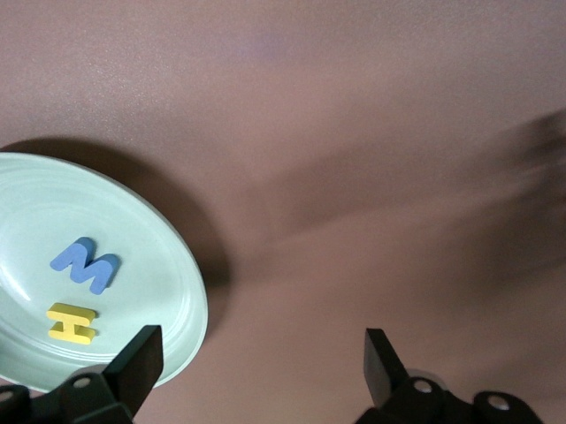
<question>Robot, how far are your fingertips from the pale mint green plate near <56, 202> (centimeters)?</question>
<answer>16.5 centimeters.</answer>
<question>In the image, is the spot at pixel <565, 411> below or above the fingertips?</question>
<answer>Below.</answer>
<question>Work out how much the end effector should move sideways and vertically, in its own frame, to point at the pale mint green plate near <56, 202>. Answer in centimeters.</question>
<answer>Left 13.8 centimeters; up 6.6 centimeters.</answer>
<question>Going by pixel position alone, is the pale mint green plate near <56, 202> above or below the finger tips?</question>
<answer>Above.</answer>
